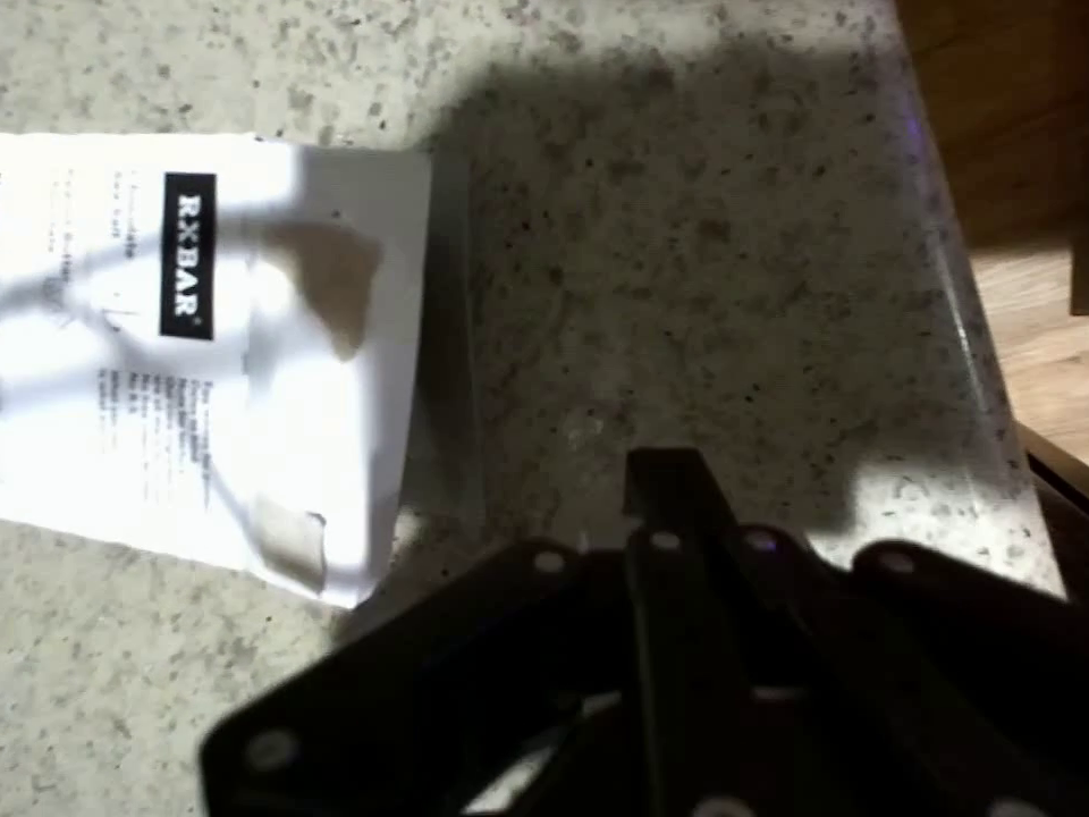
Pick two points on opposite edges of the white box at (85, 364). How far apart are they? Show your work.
Actual size ≈ 12.1 cm
Endpoints: (68, 531), (110, 135)
Size in the image = √((110 - 68)² + (531 - 135)²) = 398 px
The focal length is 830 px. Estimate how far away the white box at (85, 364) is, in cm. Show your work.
Depth = focal length × actual size / size in the image = 830 × 12.1 / 398 = 25.2 cm
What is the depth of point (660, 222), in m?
0.25
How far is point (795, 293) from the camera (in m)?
0.24
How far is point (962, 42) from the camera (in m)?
0.97
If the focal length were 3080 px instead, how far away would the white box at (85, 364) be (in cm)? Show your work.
Depth = focal length × actual size / size in the image = 3080 × 12.1 / 398 = 93.6 cm
